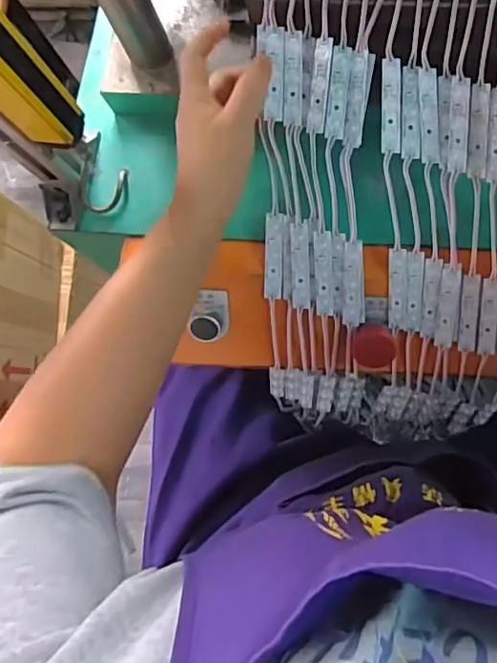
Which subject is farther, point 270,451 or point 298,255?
point 270,451

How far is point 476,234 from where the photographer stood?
1.391 ft

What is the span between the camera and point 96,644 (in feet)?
0.930

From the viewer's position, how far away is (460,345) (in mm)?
482

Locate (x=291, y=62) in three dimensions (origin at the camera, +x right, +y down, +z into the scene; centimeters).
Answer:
(3.6, -21.9, 40.3)

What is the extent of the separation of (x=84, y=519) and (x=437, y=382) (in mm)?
320

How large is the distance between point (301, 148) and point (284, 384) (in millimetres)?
244

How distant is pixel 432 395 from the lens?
539 mm

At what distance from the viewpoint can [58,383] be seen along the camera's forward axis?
0.390m

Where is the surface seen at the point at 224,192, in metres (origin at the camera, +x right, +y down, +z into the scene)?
(-0.014, -0.107, 0.395)

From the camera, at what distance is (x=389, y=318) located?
475mm

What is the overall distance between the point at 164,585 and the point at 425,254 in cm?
28.7

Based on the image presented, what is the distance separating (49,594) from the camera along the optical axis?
0.311 metres

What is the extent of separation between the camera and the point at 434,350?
0.484 meters

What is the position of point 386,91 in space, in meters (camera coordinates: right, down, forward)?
(0.113, -0.195, 0.397)

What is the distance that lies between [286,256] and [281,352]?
0.317 ft

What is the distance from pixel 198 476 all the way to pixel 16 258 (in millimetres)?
467

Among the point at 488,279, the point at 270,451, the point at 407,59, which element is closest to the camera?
the point at 407,59

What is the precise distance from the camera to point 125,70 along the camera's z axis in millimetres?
474

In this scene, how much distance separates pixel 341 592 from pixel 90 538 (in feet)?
0.480

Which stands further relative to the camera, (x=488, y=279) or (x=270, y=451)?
(x=270, y=451)

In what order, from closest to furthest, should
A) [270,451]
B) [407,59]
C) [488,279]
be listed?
[407,59] → [488,279] → [270,451]
